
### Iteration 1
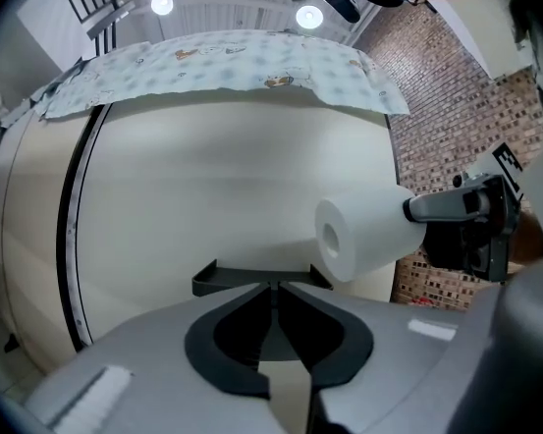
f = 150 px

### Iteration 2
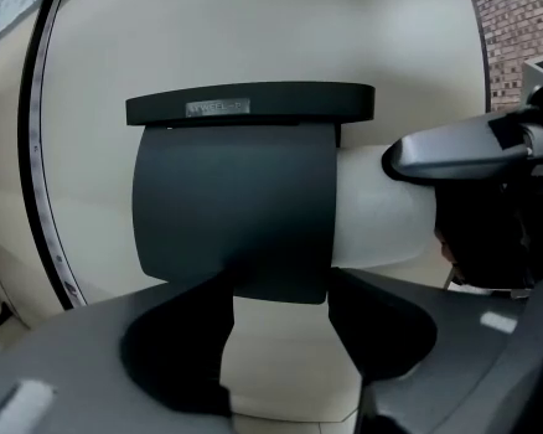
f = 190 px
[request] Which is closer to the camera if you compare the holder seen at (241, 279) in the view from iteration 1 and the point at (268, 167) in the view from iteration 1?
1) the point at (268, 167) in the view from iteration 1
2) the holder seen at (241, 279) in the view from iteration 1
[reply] 2)
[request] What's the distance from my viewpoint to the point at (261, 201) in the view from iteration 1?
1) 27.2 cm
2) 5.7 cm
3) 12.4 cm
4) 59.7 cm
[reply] 1)
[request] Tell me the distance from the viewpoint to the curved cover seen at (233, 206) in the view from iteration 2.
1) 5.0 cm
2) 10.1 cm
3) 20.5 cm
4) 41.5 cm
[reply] 2)
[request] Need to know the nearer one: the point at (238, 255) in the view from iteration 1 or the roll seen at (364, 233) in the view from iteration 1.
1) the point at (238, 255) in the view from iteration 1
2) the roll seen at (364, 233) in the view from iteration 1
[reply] 2)
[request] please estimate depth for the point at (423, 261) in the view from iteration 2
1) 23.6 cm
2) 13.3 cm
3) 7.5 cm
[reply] 1)
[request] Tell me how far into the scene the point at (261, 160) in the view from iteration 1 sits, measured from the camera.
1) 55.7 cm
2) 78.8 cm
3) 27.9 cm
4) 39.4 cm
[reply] 3)
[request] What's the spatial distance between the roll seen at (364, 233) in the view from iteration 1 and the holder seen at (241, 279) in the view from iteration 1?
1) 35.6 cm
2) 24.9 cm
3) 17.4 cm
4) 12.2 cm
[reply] 3)
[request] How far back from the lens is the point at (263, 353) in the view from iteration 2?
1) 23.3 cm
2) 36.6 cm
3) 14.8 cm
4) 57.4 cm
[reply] 2)
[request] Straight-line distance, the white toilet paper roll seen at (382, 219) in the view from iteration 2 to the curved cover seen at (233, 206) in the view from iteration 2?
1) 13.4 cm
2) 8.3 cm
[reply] 2)
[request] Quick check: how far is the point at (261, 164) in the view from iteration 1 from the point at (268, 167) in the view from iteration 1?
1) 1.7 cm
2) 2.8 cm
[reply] 1)
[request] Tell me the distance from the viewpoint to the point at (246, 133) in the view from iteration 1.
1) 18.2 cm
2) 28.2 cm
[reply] 2)
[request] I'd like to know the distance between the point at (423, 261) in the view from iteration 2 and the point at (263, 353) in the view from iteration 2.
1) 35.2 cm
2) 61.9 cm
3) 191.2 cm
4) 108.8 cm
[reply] 1)
